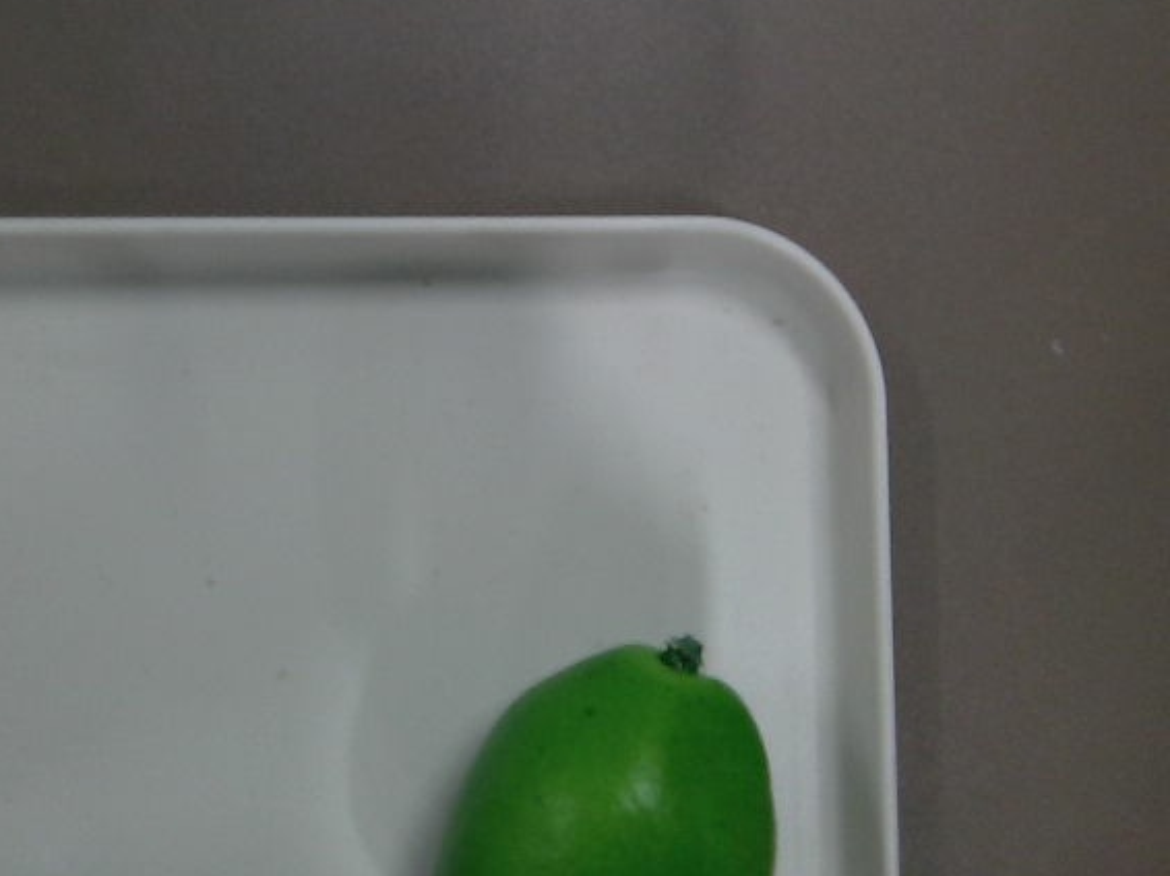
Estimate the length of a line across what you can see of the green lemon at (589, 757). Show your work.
Actual size ≈ 4.8 cm
Edge pixels: (478, 757), (765, 757)
Size in the image = 765 − 478 = 287 px
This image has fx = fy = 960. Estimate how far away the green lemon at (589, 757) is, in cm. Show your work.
Depth = focal length × actual size / size in the image = 960 × 4.8 / 287 = 16.1 cm
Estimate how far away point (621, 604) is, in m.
0.18
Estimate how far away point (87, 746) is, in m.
0.17
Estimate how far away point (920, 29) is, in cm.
19.5
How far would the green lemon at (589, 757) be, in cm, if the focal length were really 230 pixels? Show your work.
Depth = focal length × actual size / size in the image = 230 × 4.8 / 287 = 3.8 cm
